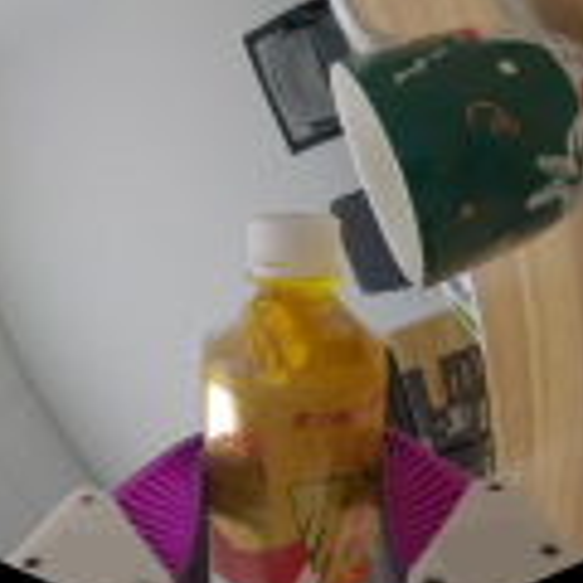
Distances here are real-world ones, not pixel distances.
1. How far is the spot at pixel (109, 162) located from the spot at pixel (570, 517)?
173.9 centimetres.
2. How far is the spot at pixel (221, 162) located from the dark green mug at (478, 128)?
152.3 centimetres.
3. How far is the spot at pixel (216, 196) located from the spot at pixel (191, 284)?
36.3 centimetres.
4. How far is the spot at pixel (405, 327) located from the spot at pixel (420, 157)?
45.1 centimetres.
